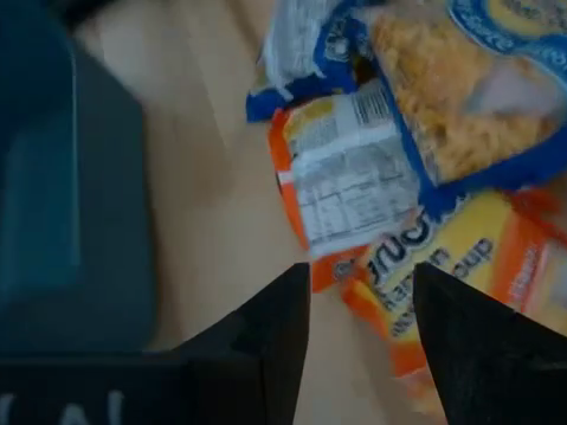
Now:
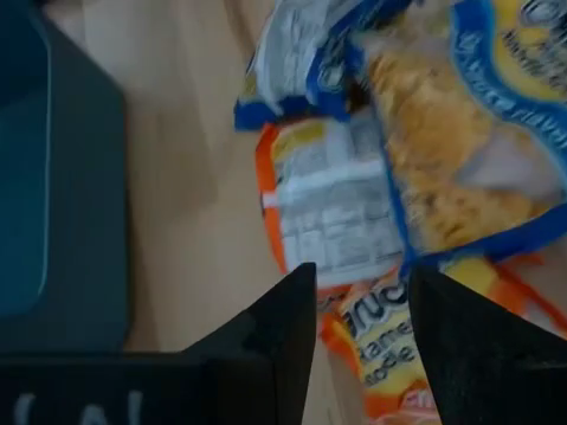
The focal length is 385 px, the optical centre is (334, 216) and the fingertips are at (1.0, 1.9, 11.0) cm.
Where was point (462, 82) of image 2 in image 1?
[462, 30]
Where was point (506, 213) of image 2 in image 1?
[515, 135]
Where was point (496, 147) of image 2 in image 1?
[500, 76]
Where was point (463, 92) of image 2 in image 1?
[463, 37]
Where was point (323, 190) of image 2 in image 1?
[337, 157]
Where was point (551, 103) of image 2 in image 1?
[549, 36]
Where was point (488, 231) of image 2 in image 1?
[500, 154]
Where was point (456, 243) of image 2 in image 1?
[470, 169]
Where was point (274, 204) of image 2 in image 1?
[289, 179]
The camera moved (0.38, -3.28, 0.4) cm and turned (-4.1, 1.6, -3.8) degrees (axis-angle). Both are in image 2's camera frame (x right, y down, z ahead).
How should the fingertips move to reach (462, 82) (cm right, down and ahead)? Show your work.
Same point in image 1: (462, 30)
Lens distortion: small
Corrected for the turn = (462, 30) rotated by (4.1, -1.6, 3.8) degrees = (468, 6)
Parallax in y = 6 - 82 = -76 px
Pixels from centre = 6 - 216 = -210 px
Depth = (focal length × move down - pixels from centre × move ahead) / parallax = (385 × (-3.28) - (-210) × 0.4) / (-76) = (-1262.8 - (-84)) / (-76) = -1178.8 / (-76) = 15.5 cm
Right of the camera = (x - centre x) × depth / focal length = (462 - 334) × 15.5 / 385 = 5.2 cm
Down from the camera = (y - centre y) × depth / focal length = (82 - 216) × 15.5 / 385 = -5.4 cm
From the fingertips = (right, down, depth) - fingertips = (5.2, -5.4, 15.5) - (1.0, 1.9, 11.0) = (4.2, -7.3, 4.5) cm
Between the fingers? no
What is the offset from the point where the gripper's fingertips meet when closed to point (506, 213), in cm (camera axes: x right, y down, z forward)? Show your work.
Same point in image 1: (515, 135)
Lens distortion: small
Corrected for the turn = (515, 135) rotated by (4.1, -1.6, 3.8) degrees = (511, 119)
Parallax in y = 119 - 213 = -94 px
Pixels from centre = 119 - 216 = -97 px
Depth = (focal length × move down - pixels from centre × move ahead) / parallax = (385 × (-3.28) - (-97) × 0.4) / (-94) = (-1262.8 - (-38.8)) / (-94) = -1224 / (-94) = 13.0 cm
Right of the camera = (x - centre x) × depth / focal length = (506 - 334) × 13.0 / 385 = 5.8 cm
Down from the camera = (y - centre y) × depth / focal length = (213 - 216) × 13.0 / 385 = -0.1 cm
From the fingertips = (right, down, depth) - fingertips = (5.8, -0.1, 13.0) - (1.0, 1.9, 11.0) = (4.8, -2.0, 2.0) cm
Between the fingers? no
